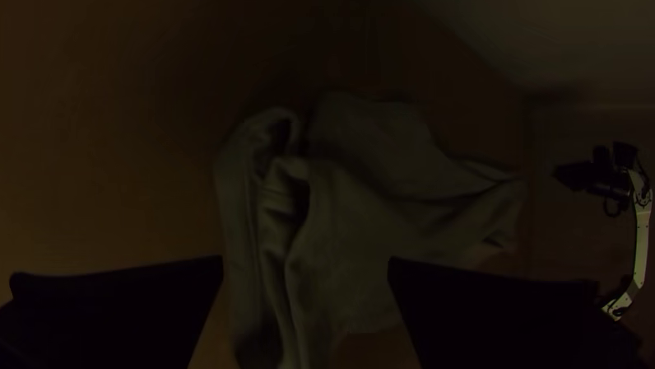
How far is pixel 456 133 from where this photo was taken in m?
0.366

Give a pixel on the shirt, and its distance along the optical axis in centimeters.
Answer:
[365,204], 22.4 centimeters

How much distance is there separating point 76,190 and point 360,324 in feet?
0.843

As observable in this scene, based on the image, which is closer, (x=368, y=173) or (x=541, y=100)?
(x=368, y=173)

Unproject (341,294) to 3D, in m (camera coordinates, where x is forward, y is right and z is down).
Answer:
(0.225, 0.013, 0.091)

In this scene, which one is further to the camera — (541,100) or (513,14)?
(541,100)

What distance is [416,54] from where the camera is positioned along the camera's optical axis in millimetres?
318

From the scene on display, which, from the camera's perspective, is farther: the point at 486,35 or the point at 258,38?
the point at 486,35

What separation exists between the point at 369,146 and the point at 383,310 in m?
0.161

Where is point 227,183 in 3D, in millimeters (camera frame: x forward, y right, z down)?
(176, -64, -1)

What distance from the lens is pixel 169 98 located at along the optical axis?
0.156 meters

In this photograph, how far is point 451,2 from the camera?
34.0cm

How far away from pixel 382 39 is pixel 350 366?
1.136 ft

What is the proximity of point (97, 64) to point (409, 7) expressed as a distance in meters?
0.364

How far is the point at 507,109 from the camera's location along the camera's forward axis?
545mm

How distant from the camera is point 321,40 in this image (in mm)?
229

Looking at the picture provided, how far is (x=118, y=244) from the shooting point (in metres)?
0.135

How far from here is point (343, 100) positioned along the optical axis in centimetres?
23.9
